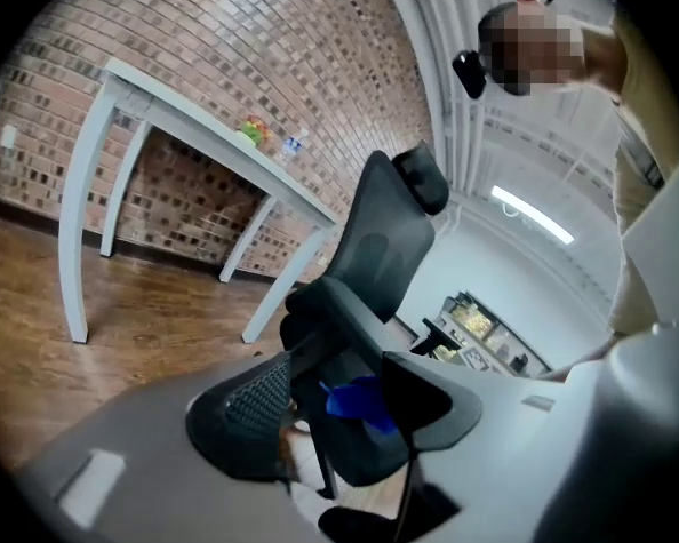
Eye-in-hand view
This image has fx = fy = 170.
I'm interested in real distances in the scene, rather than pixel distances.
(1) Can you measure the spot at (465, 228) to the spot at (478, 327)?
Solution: 6.4 feet.
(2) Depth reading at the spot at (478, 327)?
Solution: 9.0 feet.
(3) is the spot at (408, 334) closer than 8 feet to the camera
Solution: No.
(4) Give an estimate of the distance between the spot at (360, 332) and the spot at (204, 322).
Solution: 2.8 feet.
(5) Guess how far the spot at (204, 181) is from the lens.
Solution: 2.2 feet.
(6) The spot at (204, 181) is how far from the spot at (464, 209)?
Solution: 11.7 feet.
